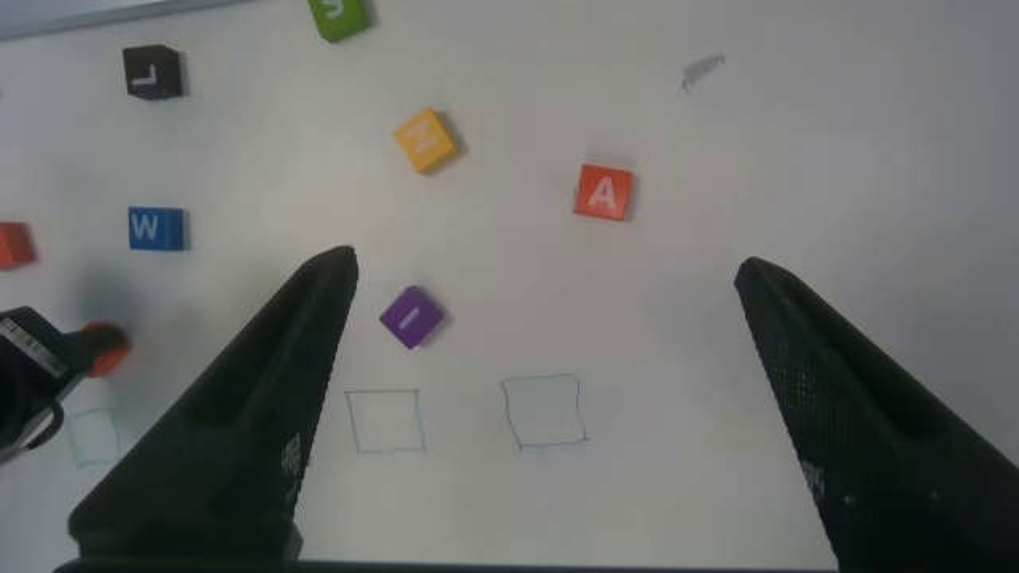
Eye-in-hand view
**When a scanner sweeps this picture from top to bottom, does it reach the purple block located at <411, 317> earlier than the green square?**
No

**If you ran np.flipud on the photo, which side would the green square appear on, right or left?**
Left

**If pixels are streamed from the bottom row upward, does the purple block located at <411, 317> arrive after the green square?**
No

